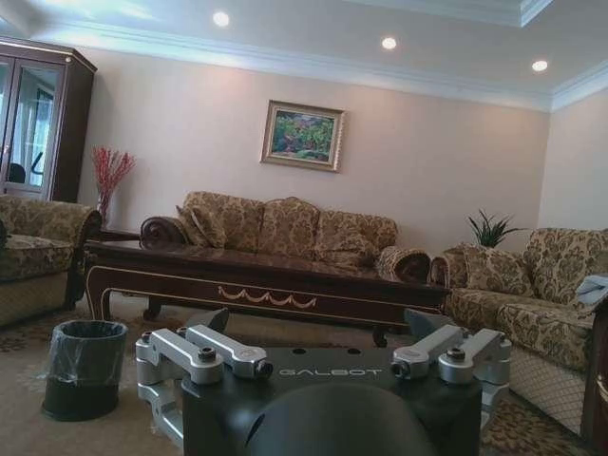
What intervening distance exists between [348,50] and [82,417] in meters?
3.596

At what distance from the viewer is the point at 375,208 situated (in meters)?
3.817

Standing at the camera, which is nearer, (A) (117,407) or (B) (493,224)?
(A) (117,407)

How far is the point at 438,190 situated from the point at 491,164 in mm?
636

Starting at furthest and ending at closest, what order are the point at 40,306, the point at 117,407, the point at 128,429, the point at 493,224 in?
the point at 493,224 → the point at 40,306 → the point at 117,407 → the point at 128,429

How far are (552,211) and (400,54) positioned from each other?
85.43 inches

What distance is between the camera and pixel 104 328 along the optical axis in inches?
52.96

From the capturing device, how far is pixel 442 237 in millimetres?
3823

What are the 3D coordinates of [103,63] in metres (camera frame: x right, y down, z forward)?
(-1.993, -1.702, 3.739)

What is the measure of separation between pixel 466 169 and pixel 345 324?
220.7 centimetres

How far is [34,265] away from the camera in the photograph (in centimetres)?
185.6

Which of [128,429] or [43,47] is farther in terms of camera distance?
[43,47]

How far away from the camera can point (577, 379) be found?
4.695 feet

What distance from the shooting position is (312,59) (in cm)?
381.6

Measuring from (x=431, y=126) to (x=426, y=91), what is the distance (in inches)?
14.74

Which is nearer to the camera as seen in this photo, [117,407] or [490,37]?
[117,407]

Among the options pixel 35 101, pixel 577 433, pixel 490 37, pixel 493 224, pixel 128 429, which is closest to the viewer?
pixel 128 429

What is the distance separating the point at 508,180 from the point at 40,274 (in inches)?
162.34

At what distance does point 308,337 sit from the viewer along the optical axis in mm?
2452

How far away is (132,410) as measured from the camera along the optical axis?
1.256 m

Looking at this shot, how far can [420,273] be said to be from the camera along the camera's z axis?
2898mm

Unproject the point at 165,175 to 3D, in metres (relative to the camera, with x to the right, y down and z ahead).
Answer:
(-1.353, -0.561, 3.755)

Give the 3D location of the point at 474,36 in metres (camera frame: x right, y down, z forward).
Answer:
(1.469, -1.632, 3.093)
